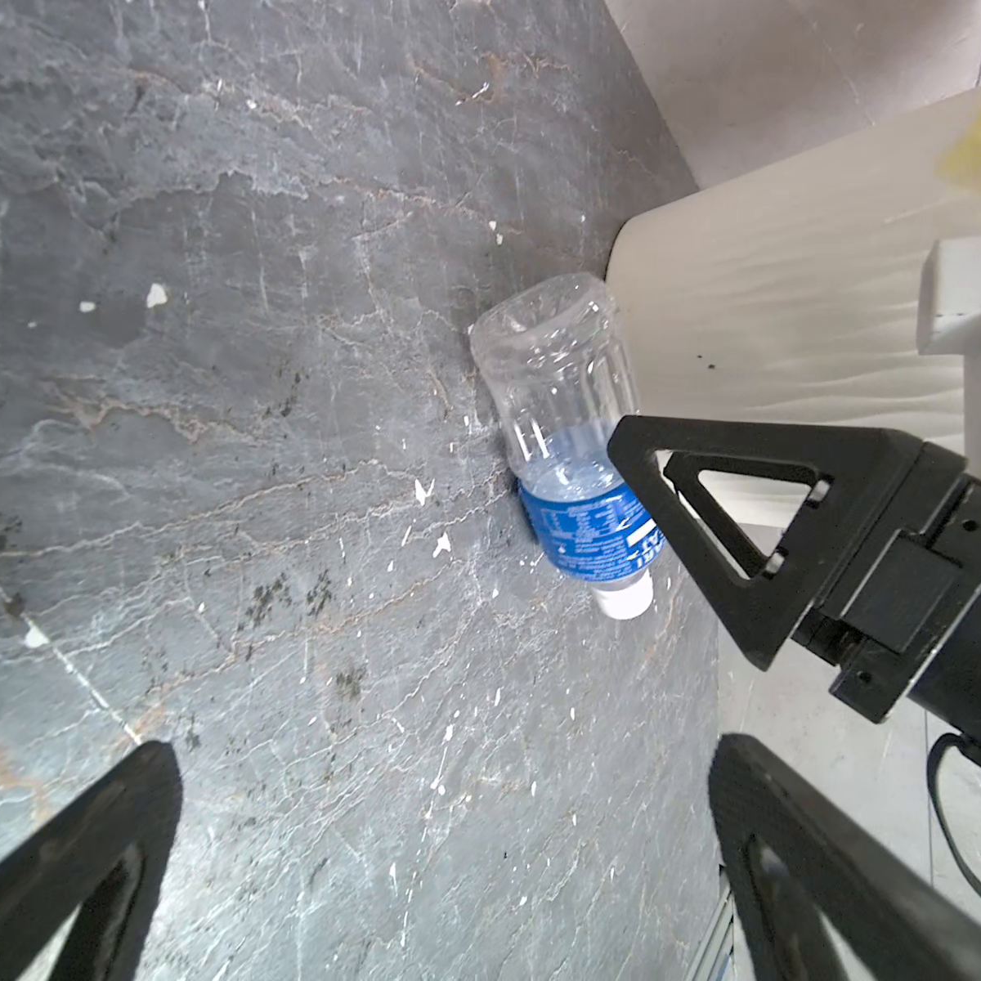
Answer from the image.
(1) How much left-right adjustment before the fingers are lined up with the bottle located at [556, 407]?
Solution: 0.048 m to the right
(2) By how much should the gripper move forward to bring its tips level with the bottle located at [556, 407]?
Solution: 0.157 m
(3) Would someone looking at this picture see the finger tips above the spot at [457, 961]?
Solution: yes
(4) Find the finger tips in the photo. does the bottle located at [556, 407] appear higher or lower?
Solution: higher
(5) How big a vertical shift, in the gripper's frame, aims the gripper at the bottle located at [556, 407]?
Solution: 0.003 m up
